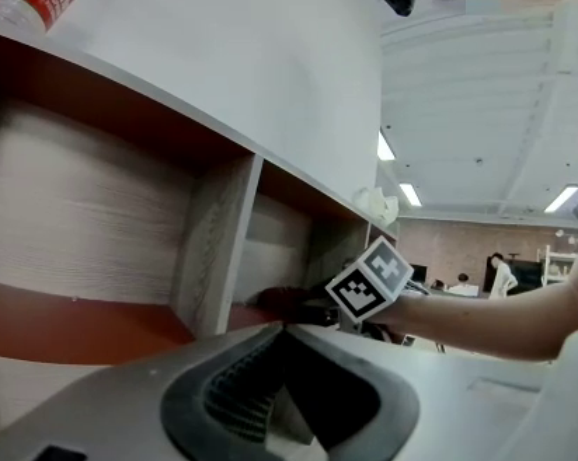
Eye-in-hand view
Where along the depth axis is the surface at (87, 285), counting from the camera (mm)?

I'd say 188mm.

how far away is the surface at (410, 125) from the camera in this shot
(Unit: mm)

That's 2239mm.

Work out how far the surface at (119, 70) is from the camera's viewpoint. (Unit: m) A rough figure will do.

Roughly 0.10m.

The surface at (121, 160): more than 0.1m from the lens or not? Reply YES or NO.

YES

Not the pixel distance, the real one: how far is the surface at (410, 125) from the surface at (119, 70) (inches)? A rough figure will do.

Just about 115in.

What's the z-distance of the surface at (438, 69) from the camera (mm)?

Somewhere near 1377mm.

